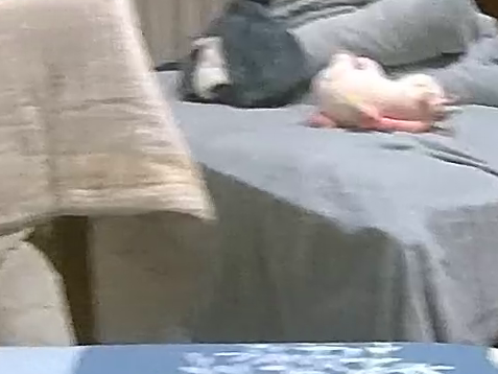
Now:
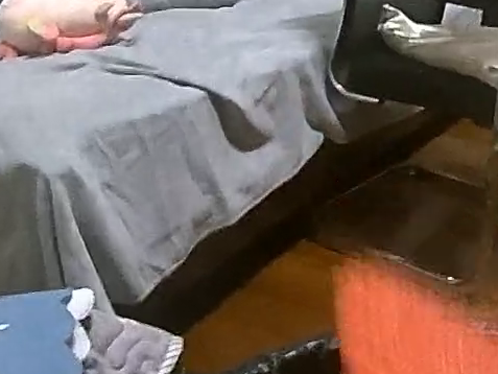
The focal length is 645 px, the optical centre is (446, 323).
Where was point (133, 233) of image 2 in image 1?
[458, 309]
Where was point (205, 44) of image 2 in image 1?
out of view
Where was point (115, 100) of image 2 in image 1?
[450, 185]
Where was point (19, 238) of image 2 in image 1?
[353, 295]
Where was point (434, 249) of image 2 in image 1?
out of view
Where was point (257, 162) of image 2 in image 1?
out of view
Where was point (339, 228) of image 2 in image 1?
out of view
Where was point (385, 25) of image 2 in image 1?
out of view
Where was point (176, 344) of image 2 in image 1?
out of view
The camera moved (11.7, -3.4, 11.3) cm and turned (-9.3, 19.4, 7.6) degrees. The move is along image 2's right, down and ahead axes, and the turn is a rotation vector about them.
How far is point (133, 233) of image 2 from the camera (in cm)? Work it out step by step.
In image 1: (458, 309)
Lens distortion: too large to triangulate
Depth by eye ≈ 84.3 cm
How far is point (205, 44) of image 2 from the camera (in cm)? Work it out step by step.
In image 1: out of view, so can't triangulate
Depth by eye ≈ 107.5 cm
